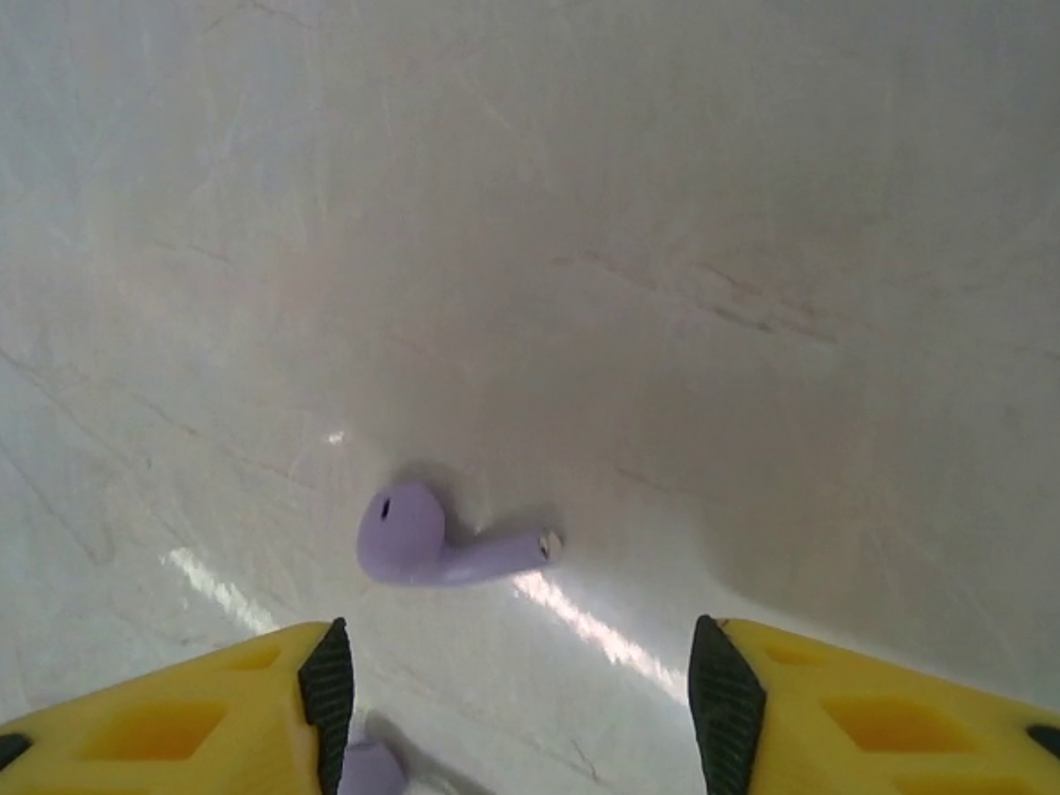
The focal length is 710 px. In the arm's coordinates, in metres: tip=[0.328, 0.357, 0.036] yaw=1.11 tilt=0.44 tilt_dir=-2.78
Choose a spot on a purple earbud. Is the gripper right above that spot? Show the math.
Purple earbud: at (402, 550)
Going straight down, the gripper lands at: (563, 588)
Offset right in the image ≈ -0.024 m
Offset up in the image ≈ 0.007 m
Image right, in the arm's axes = (cos(yaw), sin(yaw)) = (cos(1.11), sin(1.11)) = (0.445, 0.896)
Image up, in the arm's axes = (-sin(yaw), cos(yaw)) = (-0.896, 0.445)
Move = offset right · image right + offset up · image up = -0.024 · (0.445, 0.896) + 0.007 · (-0.896, 0.445) = (-0.017, -0.018) m
New position = tip + move = (0.328, 0.357) + (-0.017, -0.018) = (0.311, 0.339) m
Distance to move = √((-0.017)² + (-0.018)²) = 0.025 m
Lined up (within 0.02 m)? 0.025 ≥ 0.02, so no
